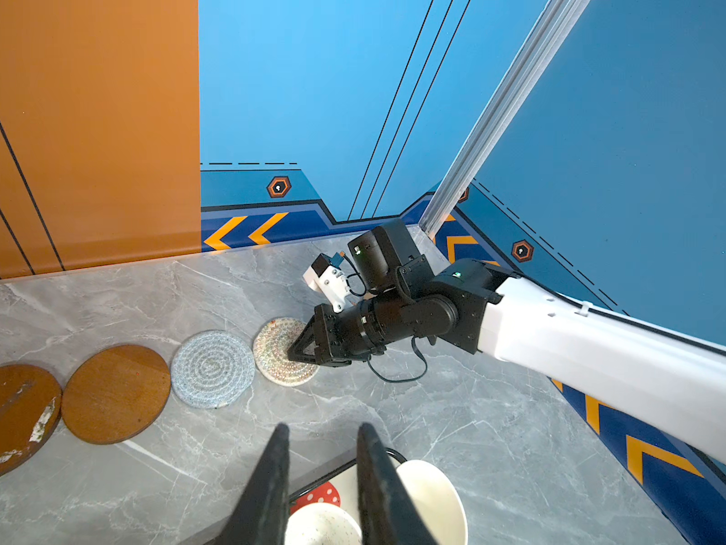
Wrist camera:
more distant of pixel [296, 235] / the plain brown disc near [117, 393] ... Pixel [296, 235].
deeper object, the grey woven round near [213, 369] vs pixel [644, 392] ... The grey woven round near [213, 369].
the plain brown disc near [117, 393] to the cream woven round near [277, 361] straight line ... 0.196 meters.
more distant of the cream woven round near [277, 361] / pixel [478, 388] ... Pixel [478, 388].
pixel [206, 92] distance to camera ... 0.368 meters.
camera range gap pixel [32, 329] over pixel [25, 121] ... 0.054 meters.
Euclidean pixel [25, 121]–the grey woven round near [213, 369] ... 0.339 meters.
